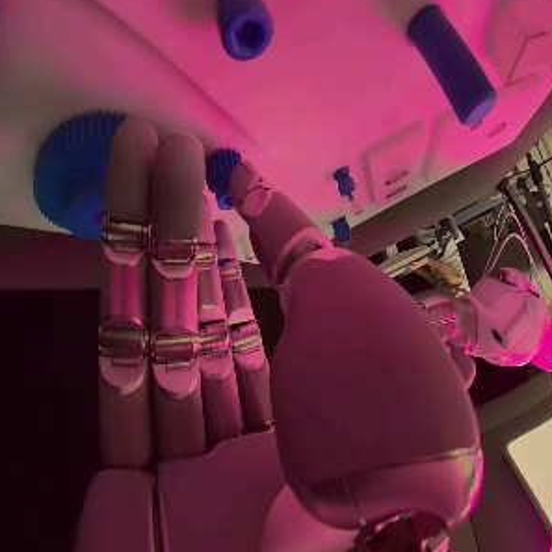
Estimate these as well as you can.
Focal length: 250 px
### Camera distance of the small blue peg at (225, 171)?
0.118 metres

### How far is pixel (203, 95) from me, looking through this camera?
0.090 metres

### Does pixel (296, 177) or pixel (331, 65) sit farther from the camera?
pixel (296, 177)

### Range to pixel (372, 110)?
0.129 metres

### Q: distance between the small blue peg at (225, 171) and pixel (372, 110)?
0.090 metres

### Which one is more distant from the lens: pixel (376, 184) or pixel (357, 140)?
pixel (376, 184)

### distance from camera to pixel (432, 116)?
0.144 metres

